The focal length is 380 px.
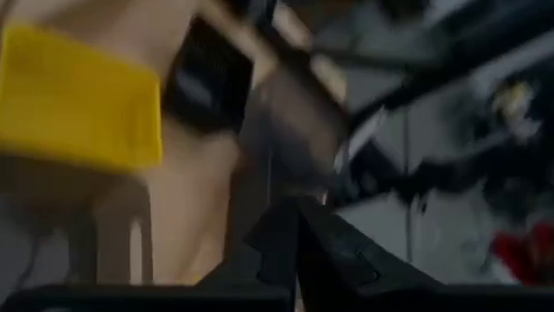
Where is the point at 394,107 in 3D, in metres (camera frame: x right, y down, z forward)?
(0.239, -0.099, 0.784)

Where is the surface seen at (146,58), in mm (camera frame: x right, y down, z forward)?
(-175, -131, 500)

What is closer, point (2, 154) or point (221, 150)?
point (2, 154)

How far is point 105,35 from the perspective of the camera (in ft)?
1.508

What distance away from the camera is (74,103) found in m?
0.390

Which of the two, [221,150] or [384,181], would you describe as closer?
[221,150]

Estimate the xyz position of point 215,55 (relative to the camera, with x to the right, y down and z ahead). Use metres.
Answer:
(-0.094, -0.153, 0.577)

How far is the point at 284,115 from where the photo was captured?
703mm

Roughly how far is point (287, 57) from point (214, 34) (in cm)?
25.9

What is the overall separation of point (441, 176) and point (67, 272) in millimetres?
796

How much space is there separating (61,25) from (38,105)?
113 millimetres

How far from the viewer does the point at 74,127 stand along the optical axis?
1.245 feet

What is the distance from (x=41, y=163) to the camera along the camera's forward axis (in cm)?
34.5

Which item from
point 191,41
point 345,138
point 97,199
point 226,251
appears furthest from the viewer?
point 345,138

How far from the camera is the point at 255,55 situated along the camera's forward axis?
2.328 feet

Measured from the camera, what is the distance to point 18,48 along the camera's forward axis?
1.104 ft

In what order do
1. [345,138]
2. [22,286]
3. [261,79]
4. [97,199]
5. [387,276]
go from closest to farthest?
[387,276]
[22,286]
[97,199]
[261,79]
[345,138]

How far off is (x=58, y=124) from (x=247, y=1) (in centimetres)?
46.3

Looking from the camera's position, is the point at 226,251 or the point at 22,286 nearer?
the point at 22,286

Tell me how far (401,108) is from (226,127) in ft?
1.394

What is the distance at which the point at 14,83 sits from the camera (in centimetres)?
34.7

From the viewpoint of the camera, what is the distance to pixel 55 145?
0.314 metres

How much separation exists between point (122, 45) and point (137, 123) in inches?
5.01
